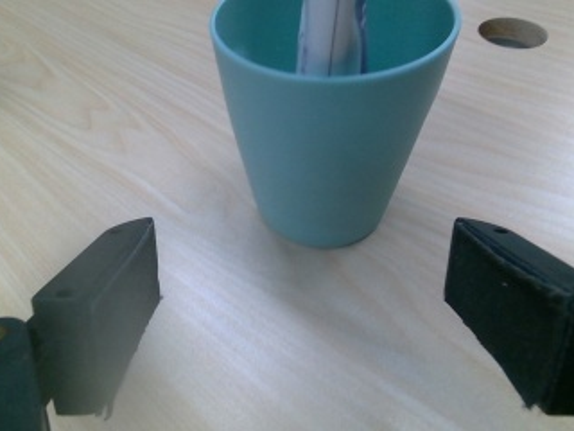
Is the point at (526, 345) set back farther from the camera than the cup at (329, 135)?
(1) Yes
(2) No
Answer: (2) No
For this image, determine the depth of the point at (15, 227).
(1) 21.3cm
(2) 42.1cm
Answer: (1) 21.3cm
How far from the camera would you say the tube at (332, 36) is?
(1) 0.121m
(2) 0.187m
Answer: (1) 0.121m
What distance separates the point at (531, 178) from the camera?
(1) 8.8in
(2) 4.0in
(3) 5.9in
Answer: (1) 8.8in
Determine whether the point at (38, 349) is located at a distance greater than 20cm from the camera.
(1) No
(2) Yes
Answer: (1) No
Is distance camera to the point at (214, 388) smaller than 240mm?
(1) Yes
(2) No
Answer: (1) Yes
